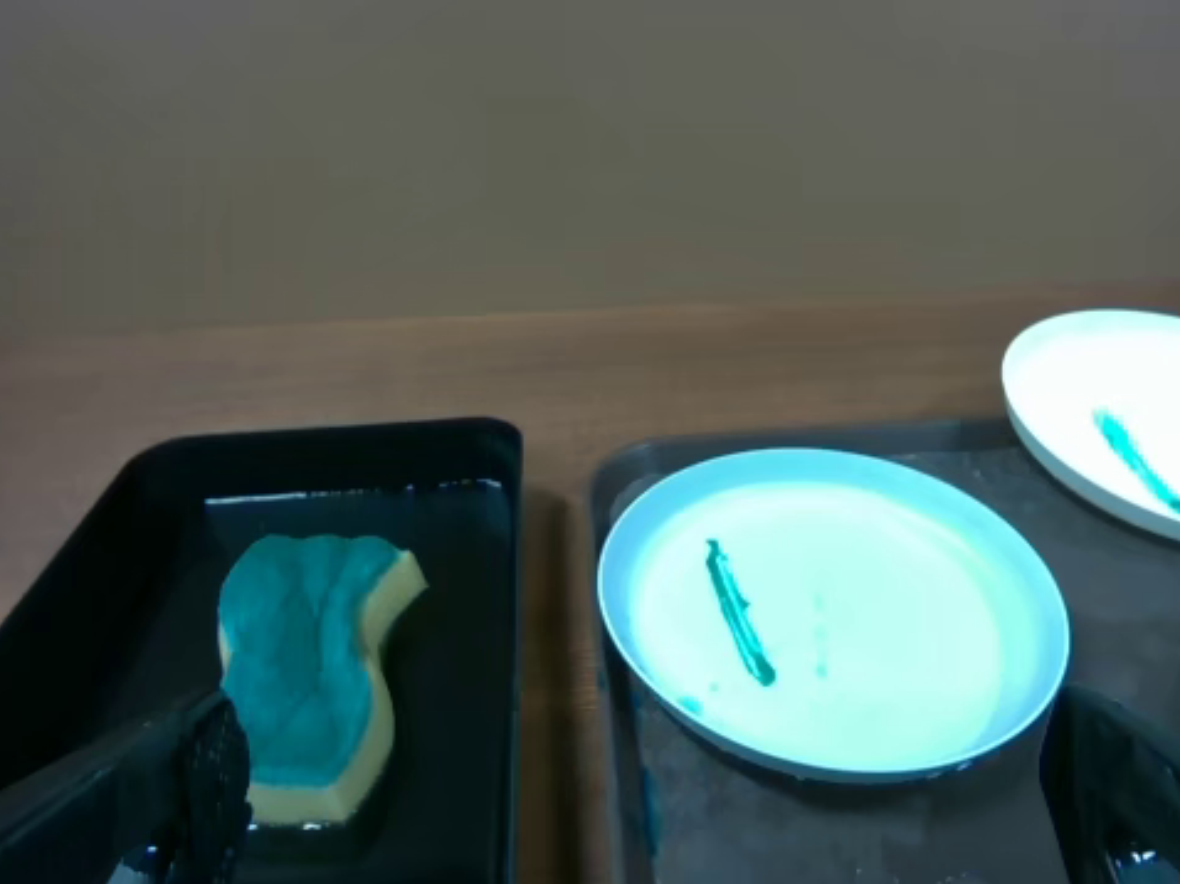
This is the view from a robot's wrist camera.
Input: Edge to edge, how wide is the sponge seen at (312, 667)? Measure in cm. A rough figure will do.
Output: 6 centimetres.
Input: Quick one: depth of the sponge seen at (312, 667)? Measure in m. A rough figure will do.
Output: 0.28 metres.
